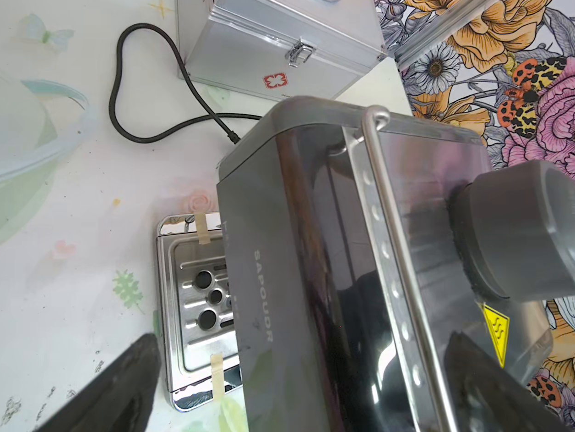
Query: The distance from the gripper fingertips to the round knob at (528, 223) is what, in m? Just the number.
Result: 0.127
